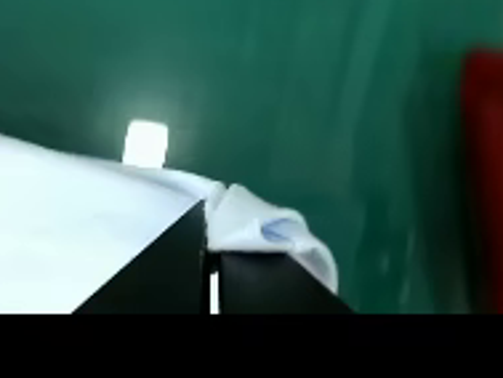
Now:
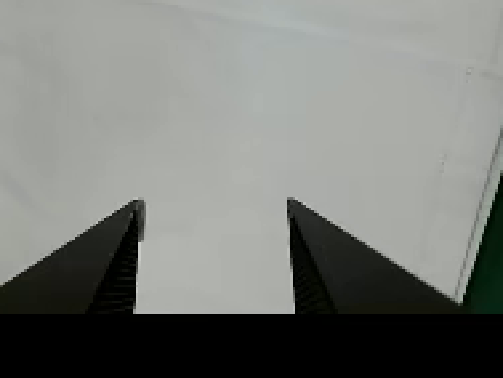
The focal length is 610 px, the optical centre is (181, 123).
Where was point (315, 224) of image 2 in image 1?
on the gripper
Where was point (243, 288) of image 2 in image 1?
out of view
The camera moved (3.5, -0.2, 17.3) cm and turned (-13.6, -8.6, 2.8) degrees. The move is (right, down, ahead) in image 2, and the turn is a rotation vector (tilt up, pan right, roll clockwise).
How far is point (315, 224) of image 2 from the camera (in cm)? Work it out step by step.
In image 1: it moves with the camera, so can't triangulate
Depth ~ 14.5 cm
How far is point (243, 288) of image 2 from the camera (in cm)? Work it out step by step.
In image 1: out of view, so can't triangulate
Depth ~ 34.4 cm
